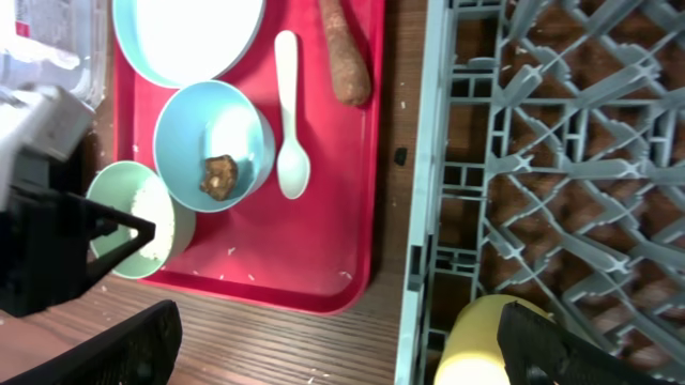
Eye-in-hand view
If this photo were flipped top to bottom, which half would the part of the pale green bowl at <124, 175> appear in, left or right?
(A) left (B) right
A
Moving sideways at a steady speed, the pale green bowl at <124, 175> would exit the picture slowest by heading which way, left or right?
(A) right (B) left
A
